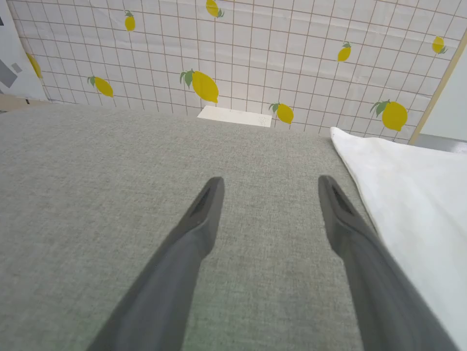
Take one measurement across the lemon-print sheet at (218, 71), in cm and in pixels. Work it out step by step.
Actual size ≈ 120.1 cm
Edge pixels: (43, 71), (446, 71)
Size in pixels = 446 − 43 = 403 px
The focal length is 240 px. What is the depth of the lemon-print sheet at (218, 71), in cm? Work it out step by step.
Distance = focal length × actual size / size in pixels = 240 × 120.1 / 403 = 71.5 cm
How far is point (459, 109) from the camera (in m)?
0.846
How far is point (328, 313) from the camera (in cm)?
10.3
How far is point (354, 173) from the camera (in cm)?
19.2
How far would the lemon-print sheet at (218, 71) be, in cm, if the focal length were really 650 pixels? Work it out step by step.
Distance = focal length × actual size / size in pixels = 650 × 120.1 / 403 = 193.7 cm
